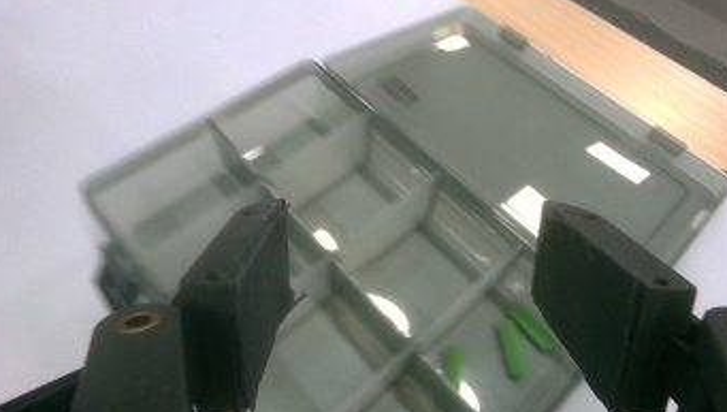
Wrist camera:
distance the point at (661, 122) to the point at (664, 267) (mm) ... 282
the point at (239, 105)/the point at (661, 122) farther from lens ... point at (661, 122)
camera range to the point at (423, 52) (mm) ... 295
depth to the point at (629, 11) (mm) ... 1635
